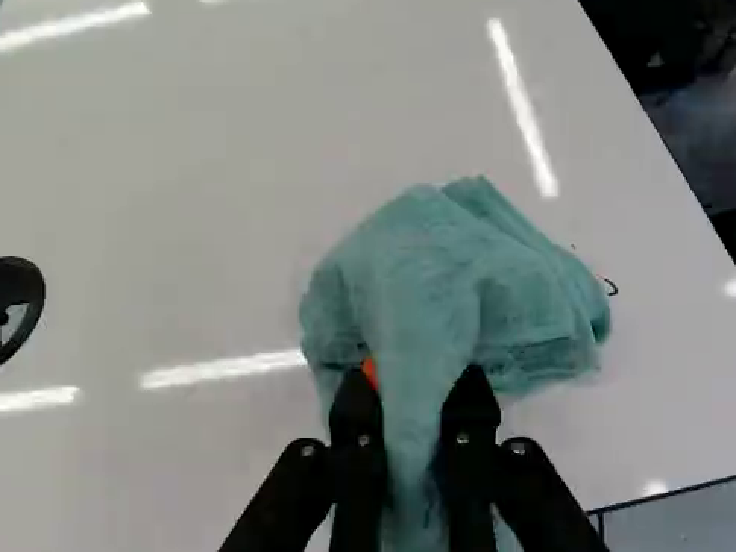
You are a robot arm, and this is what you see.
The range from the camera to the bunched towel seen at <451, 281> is 6 inches.
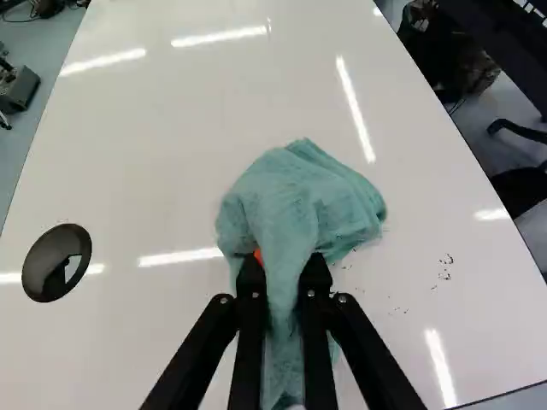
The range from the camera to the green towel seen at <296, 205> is 6 inches.
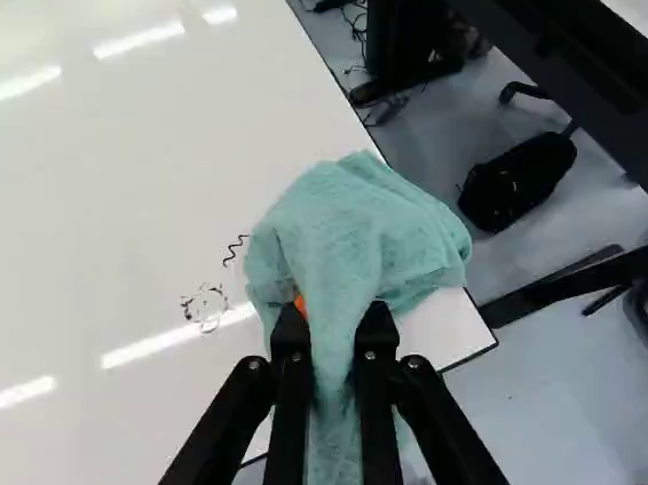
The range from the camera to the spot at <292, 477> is 3 inches.
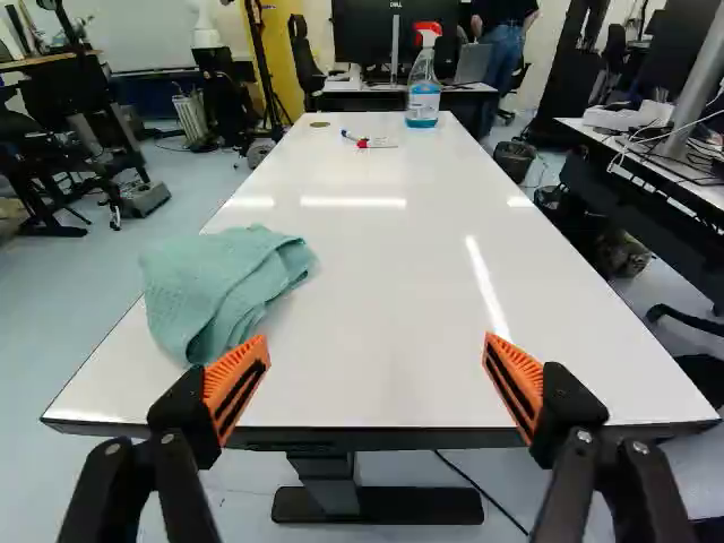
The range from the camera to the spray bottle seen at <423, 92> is 35 inches.
